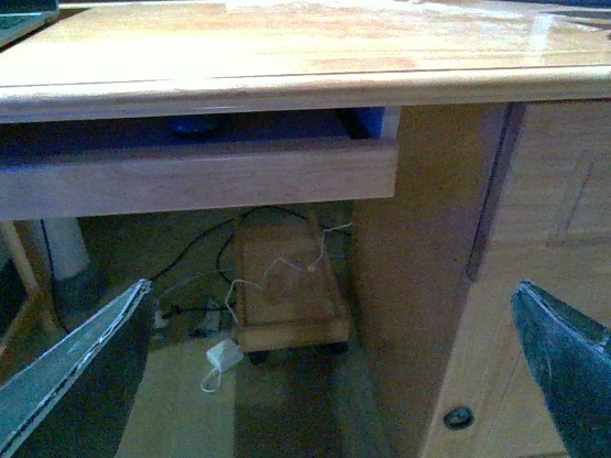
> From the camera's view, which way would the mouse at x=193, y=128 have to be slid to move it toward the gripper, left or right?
right
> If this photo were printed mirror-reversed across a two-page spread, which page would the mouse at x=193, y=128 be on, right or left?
right
